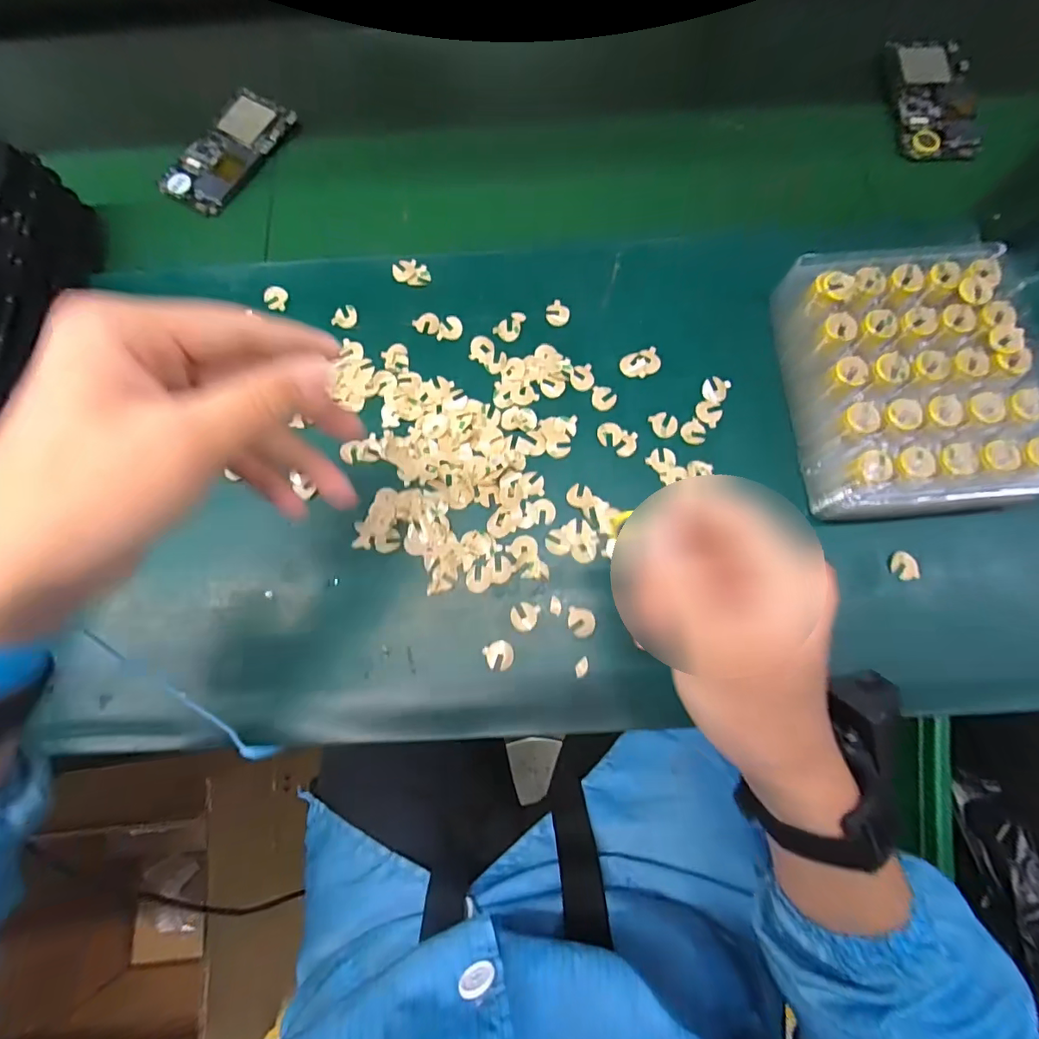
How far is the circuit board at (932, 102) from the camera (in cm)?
41.2
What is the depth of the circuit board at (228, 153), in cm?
42.8
